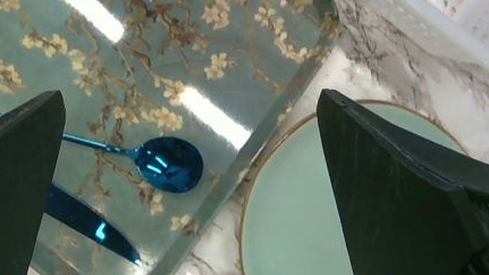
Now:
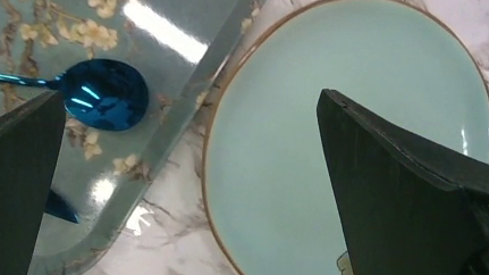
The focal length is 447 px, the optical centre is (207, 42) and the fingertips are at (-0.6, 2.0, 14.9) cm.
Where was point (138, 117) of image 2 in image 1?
[195, 183]
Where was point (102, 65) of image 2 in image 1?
[170, 141]
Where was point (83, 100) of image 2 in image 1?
[154, 167]
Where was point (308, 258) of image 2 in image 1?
out of view
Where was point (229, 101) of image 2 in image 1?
[264, 178]
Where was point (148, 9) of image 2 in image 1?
[207, 102]
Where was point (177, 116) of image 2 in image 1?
[223, 187]
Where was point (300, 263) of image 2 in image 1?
out of view
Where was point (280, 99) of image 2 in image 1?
[306, 180]
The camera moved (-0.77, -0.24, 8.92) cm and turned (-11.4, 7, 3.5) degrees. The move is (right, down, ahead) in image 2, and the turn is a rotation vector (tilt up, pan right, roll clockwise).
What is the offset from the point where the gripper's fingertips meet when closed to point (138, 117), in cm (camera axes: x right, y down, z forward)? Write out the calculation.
Same point in image 1: (195, 183)
Lens distortion: small
Corrected for the turn = (195, 183) rotated by (11.4, -7, -3.5) degrees = (147, 93)
Parallax in y = 93 - 117 = -24 px
Pixels from centre = 93 - 42 = 51 px
Depth = (focal length * move down - pixels from centre * move ahead) / parallax = (447 * (-0.24) - 51 * 8.92) / (-24) = (-107.28 - 454.92) / (-24) = -562.2 / (-24) = 23.4 cm
Right of the camera = (x - centre x) * depth / focal length = (138 - 207) * 23.4 / 447 = -3.6 cm
Down from the camera = (y - centre y) * depth / focal length = (117 - 42) * 23.4 / 447 = 3.9 cm
Offset = (right, down, depth) - fingertips = (-3.6, 3.9, 23.4) - (-0.6, 2.0, 14.9) = (-3.0, 1.9, 8.5) cm
Would closing now pinch that exact spot? no
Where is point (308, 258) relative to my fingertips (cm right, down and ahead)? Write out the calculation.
Same point in image 1: out of view, so can't triangulate
Depth ~ 28.0 cm
Right of the camera ~ 6.4 cm
Down from the camera ~ 13.7 cm
Offset = (right, down, depth) - fingertips = (6.4, 13.7, 28.0) - (-0.6, 2.0, 14.9) = (7.0, 11.7, 13.1) cm
Would closing now pinch that exact spot? no
